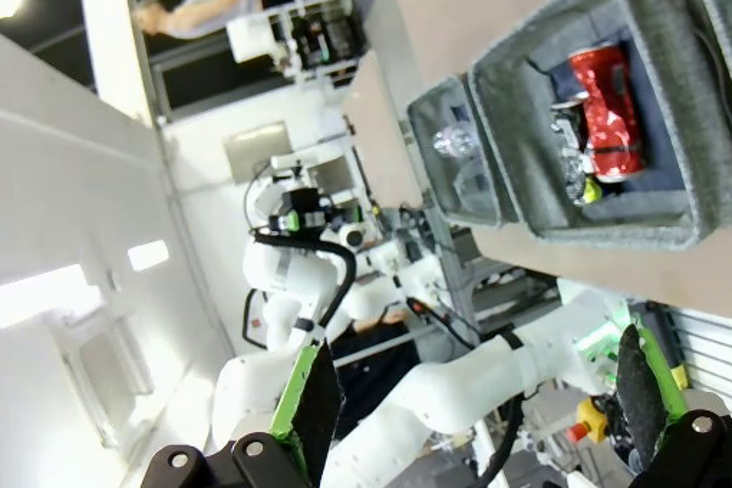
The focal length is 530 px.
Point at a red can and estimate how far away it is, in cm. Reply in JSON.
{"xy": [600, 66], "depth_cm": 45.2}
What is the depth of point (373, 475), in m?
0.791
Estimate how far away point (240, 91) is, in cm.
572.7
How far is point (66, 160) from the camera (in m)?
2.898
